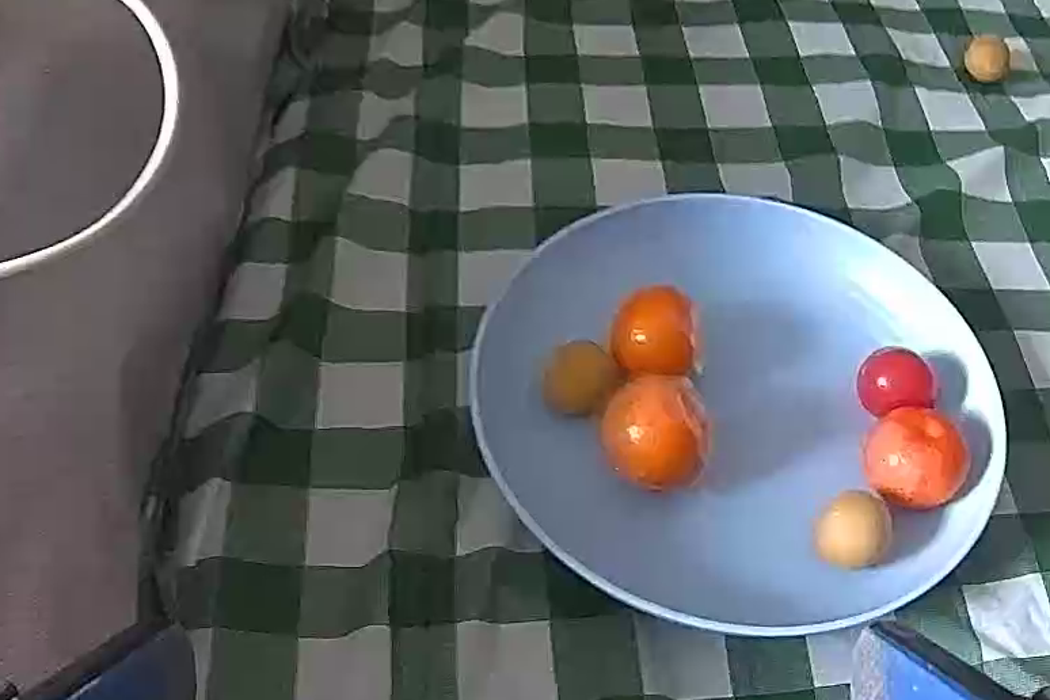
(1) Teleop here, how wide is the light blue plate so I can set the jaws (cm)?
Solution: roughly 19.1 centimeters
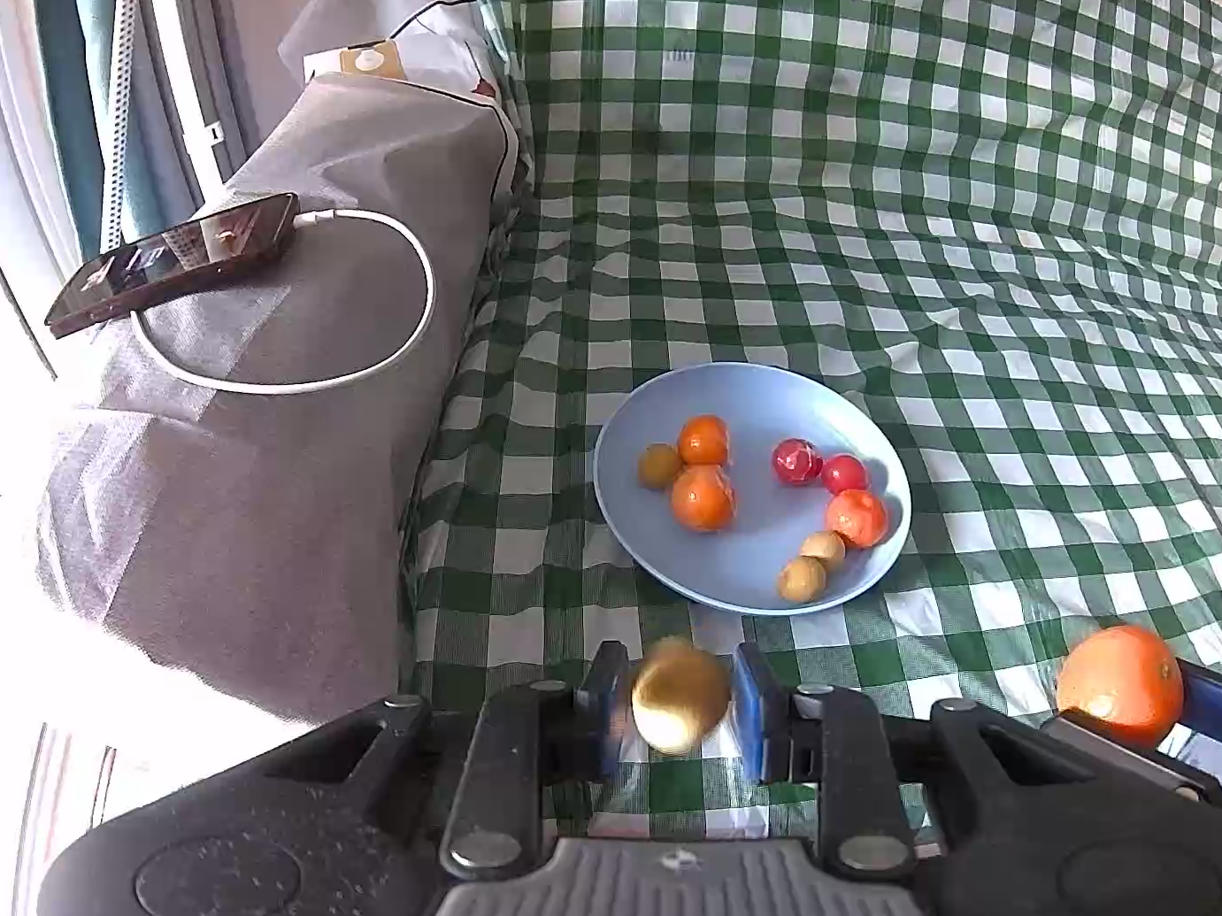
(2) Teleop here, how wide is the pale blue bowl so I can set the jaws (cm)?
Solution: roughly 19.1 centimeters
